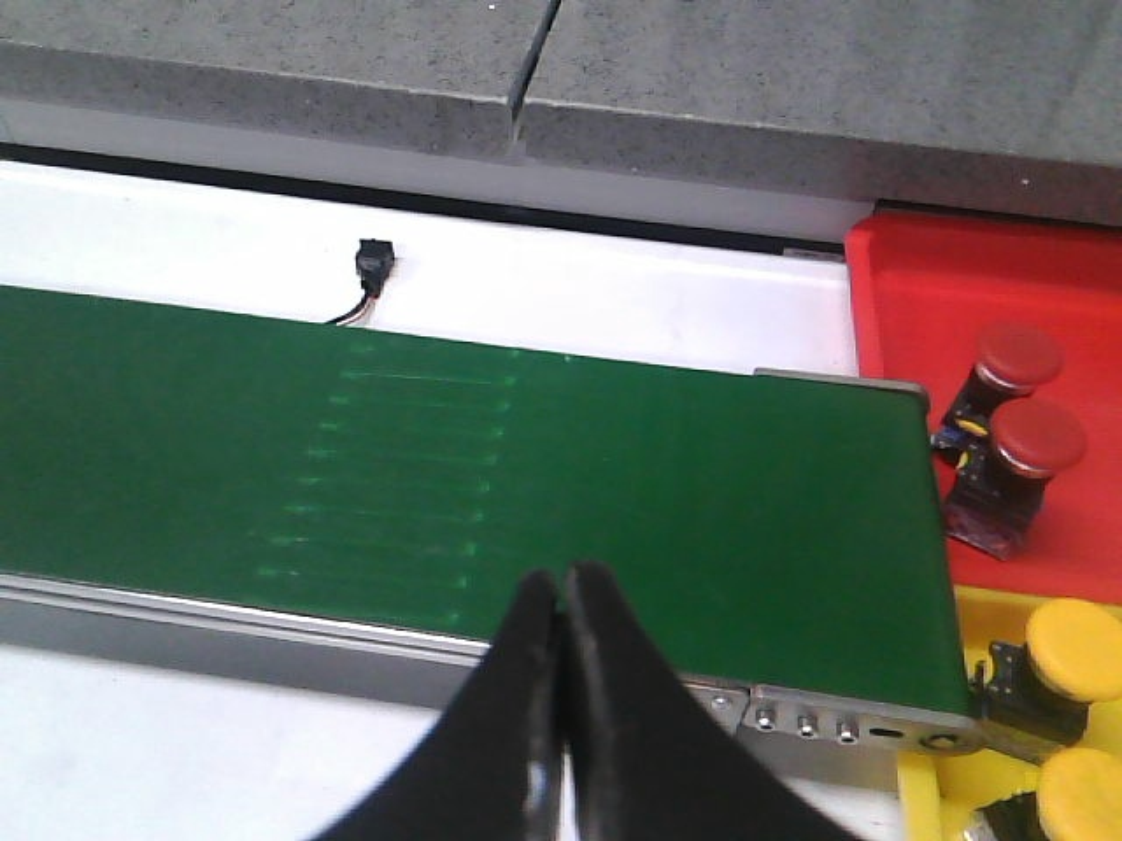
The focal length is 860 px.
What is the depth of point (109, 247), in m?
0.554
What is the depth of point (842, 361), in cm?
50.1
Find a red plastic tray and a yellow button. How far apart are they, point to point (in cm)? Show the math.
Red plastic tray: pixel (937, 279), depth ≈ 53.9 cm
Yellow button: pixel (1073, 635), depth ≈ 31.4 cm
Offset in the image plane ≈ 16.7 cm
Depth offset = 53.9 − 31.4 = 22.5 cm
Distance = √(offset in the image plane² + depth offset²) = √(16.7² + 22.5²) = 28.0 cm
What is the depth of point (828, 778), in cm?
35.4
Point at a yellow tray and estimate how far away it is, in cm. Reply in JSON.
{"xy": [940, 789], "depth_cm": 35.4}
